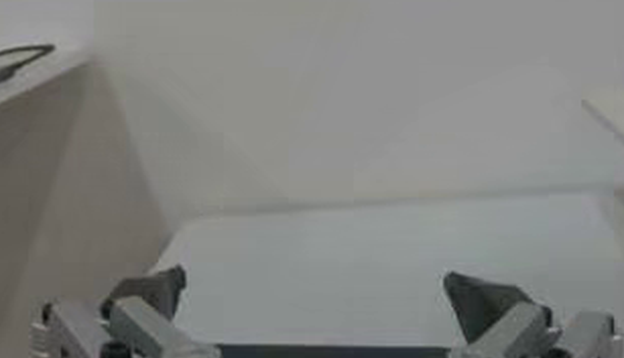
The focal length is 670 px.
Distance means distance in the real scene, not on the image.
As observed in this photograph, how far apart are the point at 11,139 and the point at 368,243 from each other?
434mm

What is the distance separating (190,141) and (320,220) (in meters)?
0.170

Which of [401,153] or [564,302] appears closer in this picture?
[564,302]

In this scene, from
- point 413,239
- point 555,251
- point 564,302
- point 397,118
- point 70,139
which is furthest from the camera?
point 70,139

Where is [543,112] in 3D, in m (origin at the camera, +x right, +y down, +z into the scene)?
(0.231, -0.067, 0.672)

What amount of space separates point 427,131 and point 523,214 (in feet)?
0.409

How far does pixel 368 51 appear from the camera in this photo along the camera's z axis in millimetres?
673

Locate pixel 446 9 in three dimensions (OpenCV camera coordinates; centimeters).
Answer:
(13.1, -16.7, 64.9)

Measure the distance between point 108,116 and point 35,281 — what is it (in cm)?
24.7

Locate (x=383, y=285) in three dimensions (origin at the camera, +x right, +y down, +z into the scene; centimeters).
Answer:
(5.9, 8.8, 57.6)

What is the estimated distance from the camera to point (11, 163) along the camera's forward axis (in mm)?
777

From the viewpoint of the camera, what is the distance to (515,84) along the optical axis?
666 mm

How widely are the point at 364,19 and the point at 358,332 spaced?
310mm

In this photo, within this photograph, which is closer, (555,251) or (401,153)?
(555,251)

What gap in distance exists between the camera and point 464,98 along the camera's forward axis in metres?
0.677

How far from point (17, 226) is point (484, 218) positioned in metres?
0.546

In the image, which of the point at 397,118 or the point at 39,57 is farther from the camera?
the point at 397,118

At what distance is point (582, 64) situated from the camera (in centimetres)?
65.1

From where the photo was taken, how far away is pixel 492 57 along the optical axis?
0.660 meters

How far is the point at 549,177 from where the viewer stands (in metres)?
0.693

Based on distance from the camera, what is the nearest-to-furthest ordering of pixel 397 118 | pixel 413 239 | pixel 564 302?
1. pixel 564 302
2. pixel 413 239
3. pixel 397 118

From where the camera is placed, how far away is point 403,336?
50.9 centimetres

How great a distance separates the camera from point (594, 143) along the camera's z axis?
0.675 metres
